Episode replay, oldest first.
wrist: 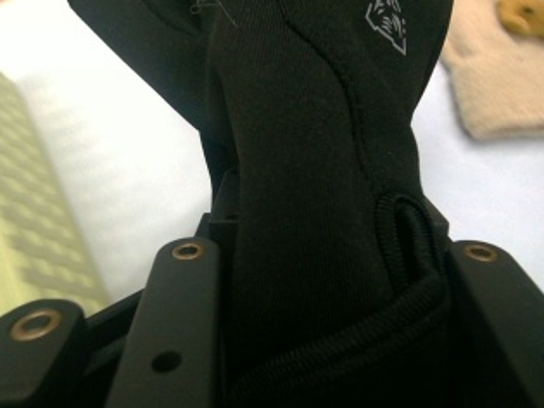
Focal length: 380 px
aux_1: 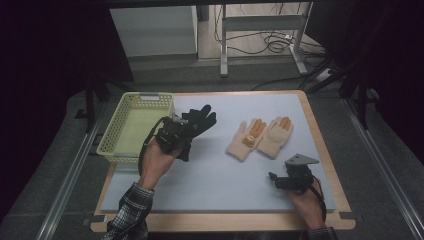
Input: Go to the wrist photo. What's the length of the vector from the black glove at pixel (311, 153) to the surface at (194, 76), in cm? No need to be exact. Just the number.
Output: 5
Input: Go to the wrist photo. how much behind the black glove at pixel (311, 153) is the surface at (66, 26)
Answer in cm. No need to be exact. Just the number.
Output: 21
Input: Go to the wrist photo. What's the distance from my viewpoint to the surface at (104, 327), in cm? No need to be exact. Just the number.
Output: 7
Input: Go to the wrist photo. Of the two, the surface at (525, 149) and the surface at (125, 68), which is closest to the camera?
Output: surface at (525, 149)
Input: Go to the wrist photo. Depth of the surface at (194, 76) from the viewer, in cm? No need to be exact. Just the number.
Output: 10
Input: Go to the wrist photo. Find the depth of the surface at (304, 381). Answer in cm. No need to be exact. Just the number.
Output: 6
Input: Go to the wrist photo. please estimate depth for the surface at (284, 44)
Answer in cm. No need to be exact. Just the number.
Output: 8
